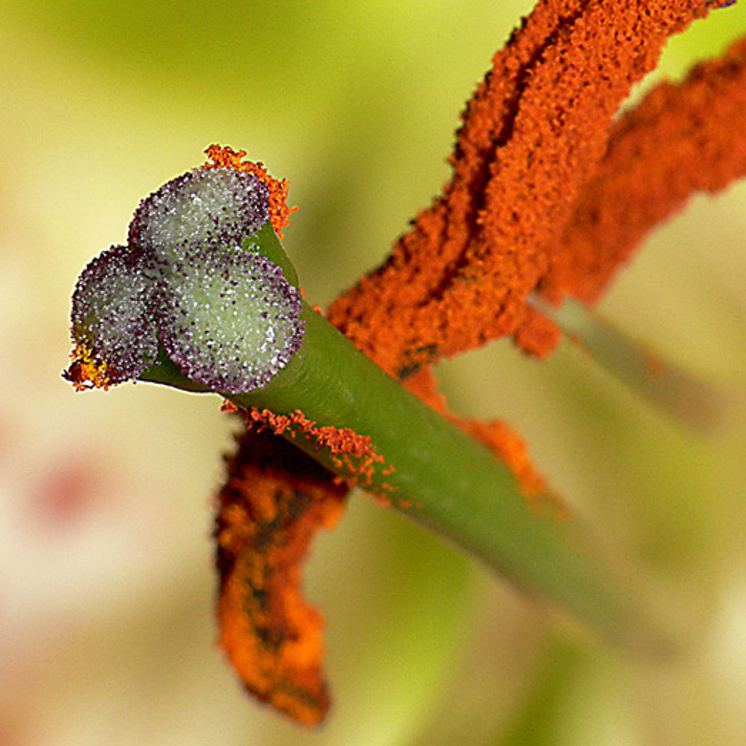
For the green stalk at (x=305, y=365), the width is 0.5 centimetres.
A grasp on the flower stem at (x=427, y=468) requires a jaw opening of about 0.5 centimetres.
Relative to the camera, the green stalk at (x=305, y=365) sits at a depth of 8.9 centimetres.
